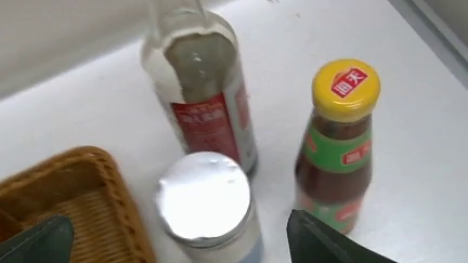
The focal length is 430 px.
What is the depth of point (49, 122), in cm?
49.3
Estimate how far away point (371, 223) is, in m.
0.37
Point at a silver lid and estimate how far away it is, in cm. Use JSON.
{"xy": [204, 192], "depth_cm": 24.5}
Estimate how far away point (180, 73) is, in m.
0.26
